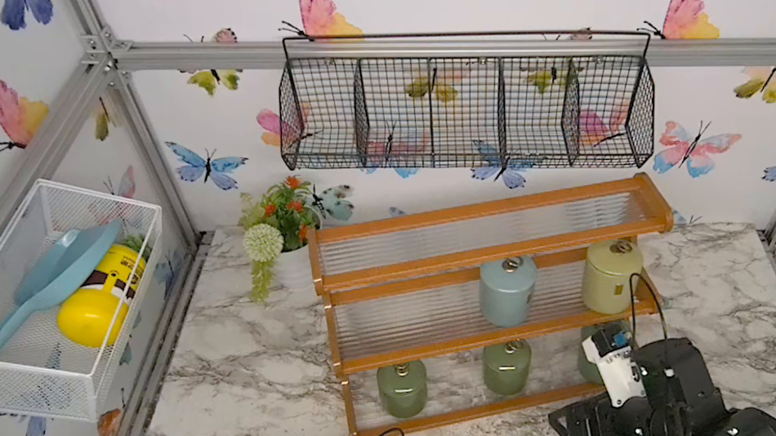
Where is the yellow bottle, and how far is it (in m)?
(95, 316), 0.710 m
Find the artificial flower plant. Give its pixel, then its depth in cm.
(279, 217), 105.3 cm
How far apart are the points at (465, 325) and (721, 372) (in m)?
0.455
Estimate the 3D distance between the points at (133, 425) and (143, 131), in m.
0.498
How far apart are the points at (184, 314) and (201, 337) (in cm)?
7.2
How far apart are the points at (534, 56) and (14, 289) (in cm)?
77.4
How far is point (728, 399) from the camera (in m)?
1.002
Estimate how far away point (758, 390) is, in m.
1.015
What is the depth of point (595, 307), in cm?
91.9
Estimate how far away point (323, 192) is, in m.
1.196
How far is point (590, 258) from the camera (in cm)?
88.4
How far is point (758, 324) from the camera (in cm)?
110.2
